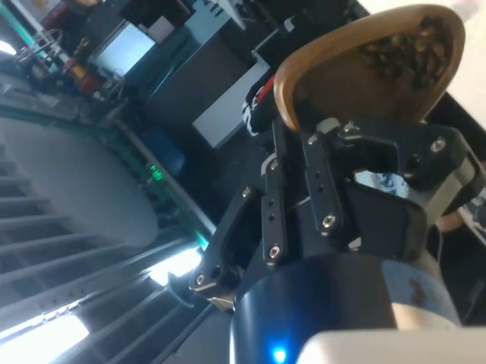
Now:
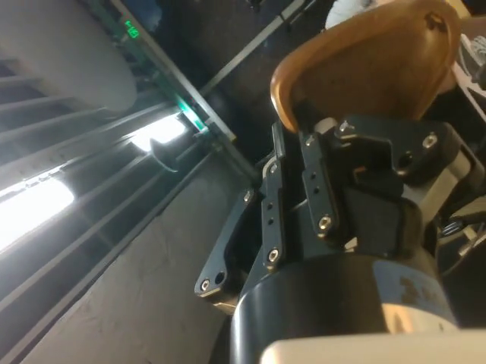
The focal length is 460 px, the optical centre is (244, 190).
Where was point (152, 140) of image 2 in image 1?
[170, 274]
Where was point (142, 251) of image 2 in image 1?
out of view
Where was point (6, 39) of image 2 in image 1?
[42, 182]
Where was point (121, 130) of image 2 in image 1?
[142, 264]
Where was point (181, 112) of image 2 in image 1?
[199, 247]
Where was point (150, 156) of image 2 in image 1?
[167, 291]
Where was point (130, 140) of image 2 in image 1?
[148, 275]
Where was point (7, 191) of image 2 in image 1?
[25, 326]
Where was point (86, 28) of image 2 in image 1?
[116, 171]
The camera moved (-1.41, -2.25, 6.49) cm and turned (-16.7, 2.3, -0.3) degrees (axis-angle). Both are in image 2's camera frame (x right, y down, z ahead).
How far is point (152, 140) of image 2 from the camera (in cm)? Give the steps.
Same point in image 1: (170, 274)
Lens distortion: small
Without the rotation = (170, 274) rotated by (16.7, -2.3, 0.3) degrees = (152, 138)
Shift in y = 138 - 140 = -2 px, too small to triangulate
Depth by eye ~ 379.1 cm
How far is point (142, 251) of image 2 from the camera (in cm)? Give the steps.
Same point in image 1: out of view, so can't triangulate
Depth by eye ~ 305.7 cm
